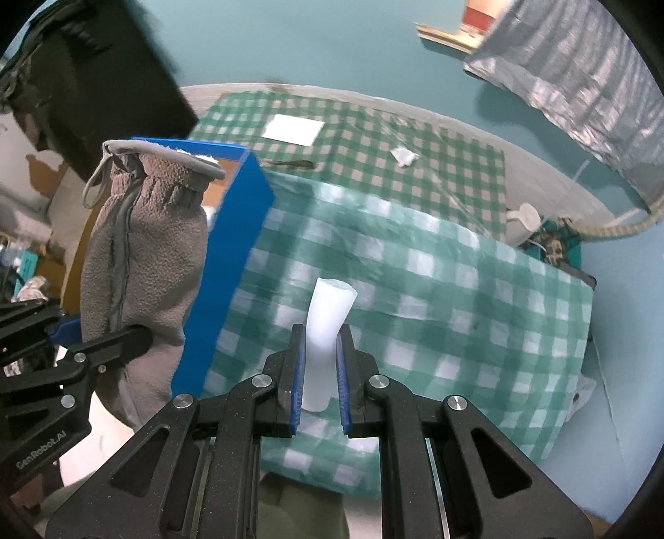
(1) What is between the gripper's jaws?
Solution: A white rolled-up piece of material is between the jaws.
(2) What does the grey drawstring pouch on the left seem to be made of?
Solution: Soft fleecy fabric
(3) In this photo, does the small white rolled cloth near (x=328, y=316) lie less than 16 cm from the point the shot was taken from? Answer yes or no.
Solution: Yes.
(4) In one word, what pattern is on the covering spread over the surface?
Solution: Checked
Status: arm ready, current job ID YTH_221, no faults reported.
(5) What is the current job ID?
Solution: The current job ID is YTH_221.
